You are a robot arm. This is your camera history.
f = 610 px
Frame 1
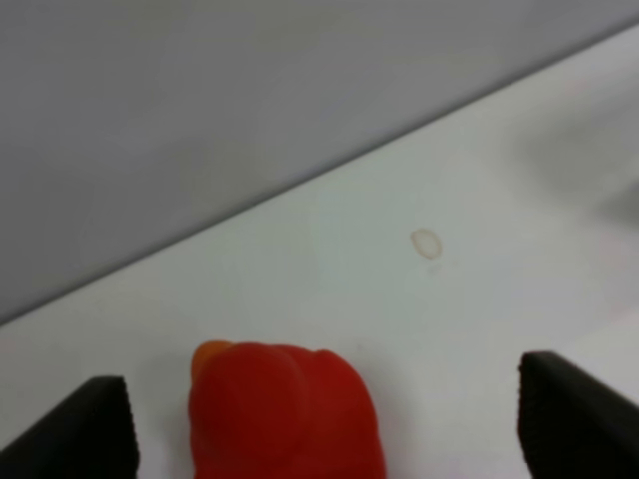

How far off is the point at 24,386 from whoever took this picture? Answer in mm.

around 181 mm

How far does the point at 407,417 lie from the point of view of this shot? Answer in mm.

around 176 mm

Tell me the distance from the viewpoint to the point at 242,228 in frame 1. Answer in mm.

around 207 mm

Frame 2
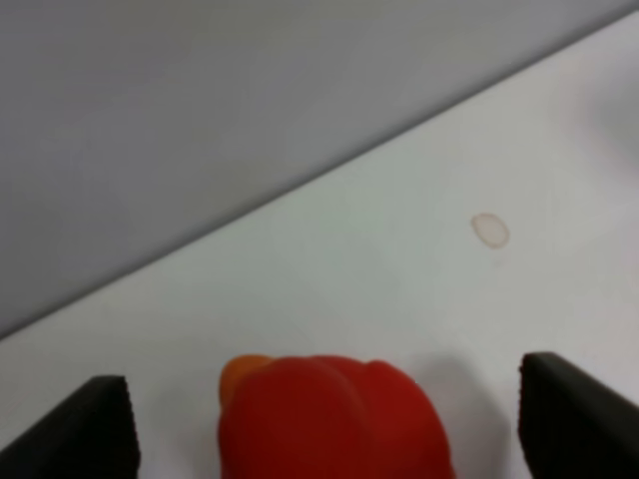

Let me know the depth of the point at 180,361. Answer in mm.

around 144 mm

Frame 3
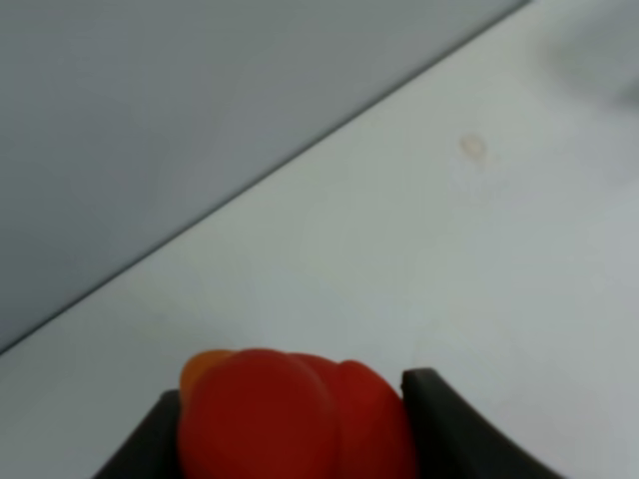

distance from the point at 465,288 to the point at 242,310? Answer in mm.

around 75 mm

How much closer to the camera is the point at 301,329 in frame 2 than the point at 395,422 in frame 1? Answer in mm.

29 mm

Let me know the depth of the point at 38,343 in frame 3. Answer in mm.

around 208 mm

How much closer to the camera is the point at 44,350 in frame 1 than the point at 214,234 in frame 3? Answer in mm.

28 mm

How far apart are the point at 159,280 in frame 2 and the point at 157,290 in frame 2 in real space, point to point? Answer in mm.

around 3 mm

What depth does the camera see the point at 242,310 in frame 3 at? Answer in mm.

around 205 mm

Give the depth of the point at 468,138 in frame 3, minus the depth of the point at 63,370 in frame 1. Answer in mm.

35 mm

